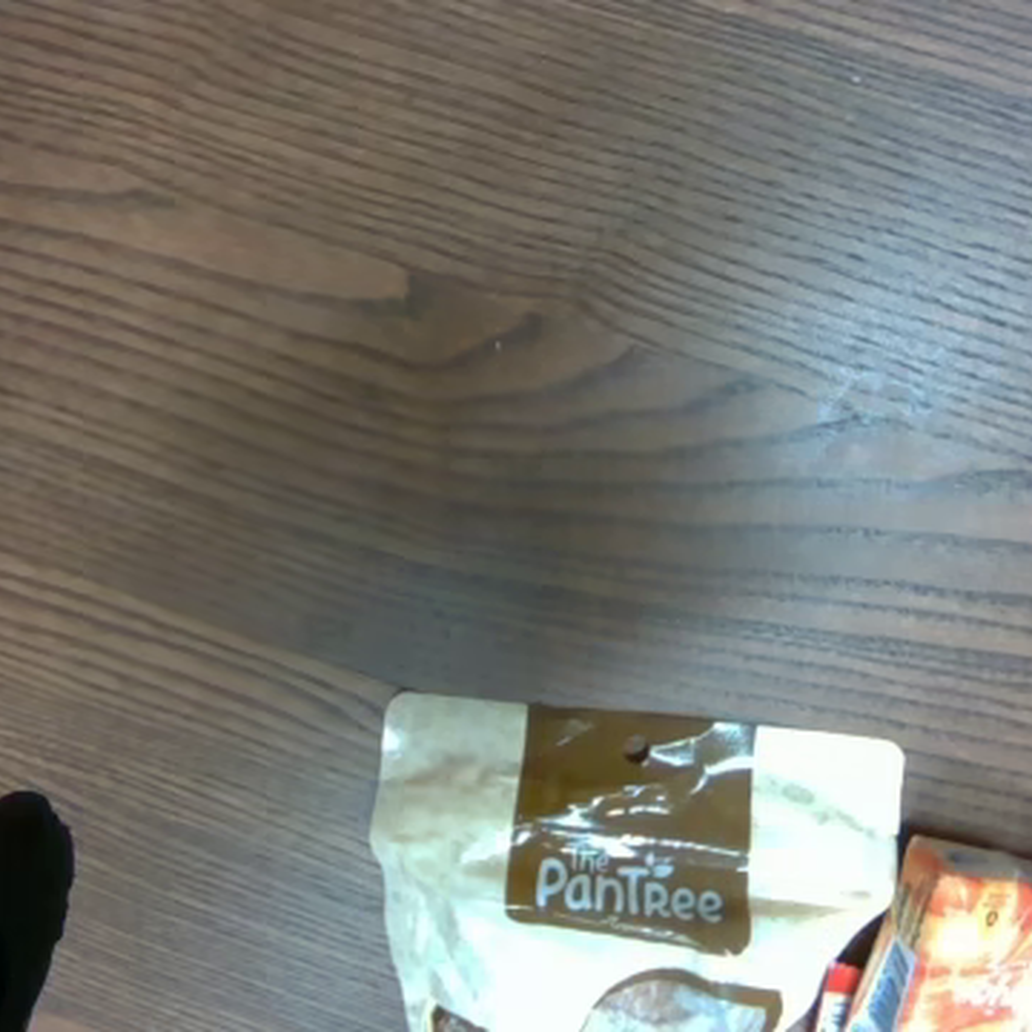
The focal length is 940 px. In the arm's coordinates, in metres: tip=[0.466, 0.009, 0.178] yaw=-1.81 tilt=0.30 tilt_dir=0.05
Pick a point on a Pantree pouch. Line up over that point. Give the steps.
Pantree pouch: pixel (640, 858)
Spot straight below the gripper: (598, 531)
Offset right in the image ≈ 0.015 m
Offset up in the image ≈ -0.093 m
Image right, in the arm's axes = (cos(yaw), sin(yaw)) = (cos(-1.81), sin(-1.81)) = (-0.237, -0.972)
Image up, in the arm's axes = (-sin(yaw), cos(yaw)) = (0.972, -0.237)
Move = offset right × image right + offset up × image up = 0.015 × (-0.237, -0.972) + (-0.093) × (0.972, -0.237) = (-0.094, 0.007) m
Goal = tip + move = (0.466, 0.009) + (-0.094, 0.007) = (0.372, 0.016) m
Distance to move = √((-0.094)² + 0.007²) = 0.094 m
Lined up before the move (within 0.02 m)? 0.094 ≥ 0.02, so no
